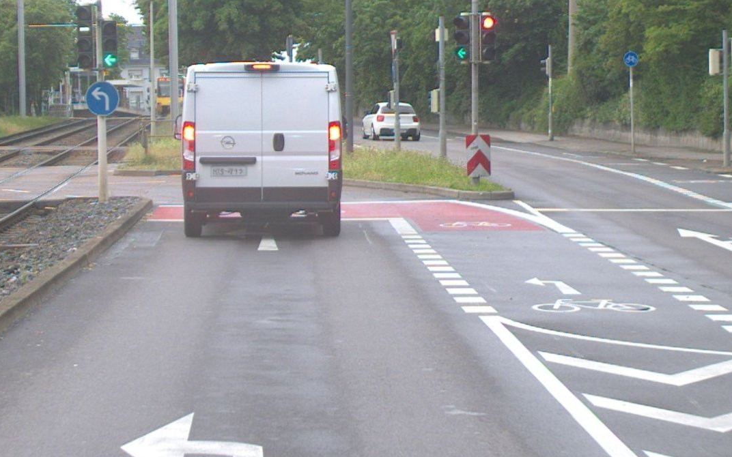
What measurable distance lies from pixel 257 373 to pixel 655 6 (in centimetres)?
5578

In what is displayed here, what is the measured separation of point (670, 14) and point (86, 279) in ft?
161

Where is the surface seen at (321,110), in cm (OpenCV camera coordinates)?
(-55, -146, 2893)

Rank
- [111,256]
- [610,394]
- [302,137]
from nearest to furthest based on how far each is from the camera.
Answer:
[610,394] < [111,256] < [302,137]

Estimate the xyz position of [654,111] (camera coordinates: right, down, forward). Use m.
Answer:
(9.47, -3.83, 77.06)

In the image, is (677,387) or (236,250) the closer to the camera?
(677,387)

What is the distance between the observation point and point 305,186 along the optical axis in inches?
1139

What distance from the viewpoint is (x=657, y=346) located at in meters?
15.9

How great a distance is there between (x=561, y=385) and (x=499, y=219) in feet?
65.9

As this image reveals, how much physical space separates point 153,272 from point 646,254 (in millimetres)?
5794

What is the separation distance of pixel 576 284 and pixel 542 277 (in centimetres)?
112

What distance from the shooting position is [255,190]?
95.4 feet

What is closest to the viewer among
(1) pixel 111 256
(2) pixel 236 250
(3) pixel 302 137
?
(1) pixel 111 256

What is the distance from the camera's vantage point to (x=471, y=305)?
1925 cm

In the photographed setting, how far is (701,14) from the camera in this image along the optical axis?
69795 mm

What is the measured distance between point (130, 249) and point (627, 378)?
536 inches

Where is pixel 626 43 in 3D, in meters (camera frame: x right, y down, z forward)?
(7.90, -5.57, 71.12)

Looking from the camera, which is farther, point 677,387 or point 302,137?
point 302,137

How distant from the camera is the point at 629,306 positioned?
1913 centimetres

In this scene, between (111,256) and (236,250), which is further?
(236,250)

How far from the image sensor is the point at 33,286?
20.1 metres

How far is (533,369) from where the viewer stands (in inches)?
572

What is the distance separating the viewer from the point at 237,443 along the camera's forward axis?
11064 millimetres
